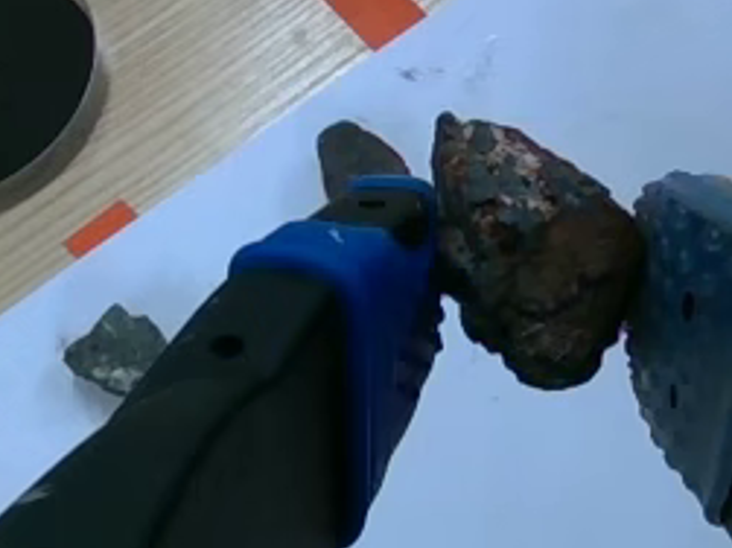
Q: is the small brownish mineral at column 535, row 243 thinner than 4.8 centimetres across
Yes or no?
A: yes
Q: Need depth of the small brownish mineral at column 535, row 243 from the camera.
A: approx. 13 centimetres
